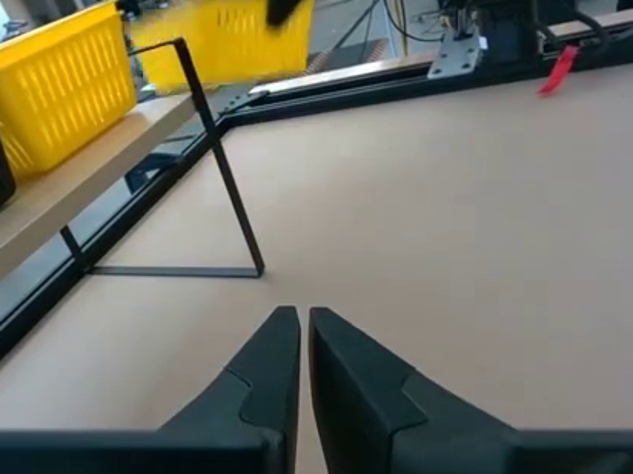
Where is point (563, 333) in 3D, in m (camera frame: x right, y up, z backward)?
(0.130, -0.052, -0.280)

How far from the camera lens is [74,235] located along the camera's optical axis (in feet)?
1.73

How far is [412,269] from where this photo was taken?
35.7 centimetres

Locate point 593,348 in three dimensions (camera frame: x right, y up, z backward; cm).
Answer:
(13.9, -5.7, -26.7)

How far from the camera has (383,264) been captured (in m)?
0.37

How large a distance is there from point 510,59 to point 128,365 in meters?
0.50

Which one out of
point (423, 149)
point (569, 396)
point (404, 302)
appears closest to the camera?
point (569, 396)

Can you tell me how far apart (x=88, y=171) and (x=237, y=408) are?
0.23 m

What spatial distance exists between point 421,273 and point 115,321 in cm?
24.8

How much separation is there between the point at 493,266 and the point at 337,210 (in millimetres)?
155

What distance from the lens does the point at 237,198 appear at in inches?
14.63

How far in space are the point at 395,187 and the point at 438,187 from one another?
3.8cm

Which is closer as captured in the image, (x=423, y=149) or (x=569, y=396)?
(x=569, y=396)

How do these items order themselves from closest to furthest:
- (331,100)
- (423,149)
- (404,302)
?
(404,302)
(423,149)
(331,100)

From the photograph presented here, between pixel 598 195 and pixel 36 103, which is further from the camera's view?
pixel 598 195

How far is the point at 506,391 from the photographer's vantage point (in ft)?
0.85

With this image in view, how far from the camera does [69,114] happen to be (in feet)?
0.91

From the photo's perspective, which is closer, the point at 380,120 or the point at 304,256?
the point at 304,256

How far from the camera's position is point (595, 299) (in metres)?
0.29

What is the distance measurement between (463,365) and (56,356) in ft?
1.01

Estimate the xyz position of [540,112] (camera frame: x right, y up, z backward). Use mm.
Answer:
(211, 119, -502)

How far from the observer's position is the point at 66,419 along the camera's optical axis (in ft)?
1.04

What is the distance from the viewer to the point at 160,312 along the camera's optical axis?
15.49 inches
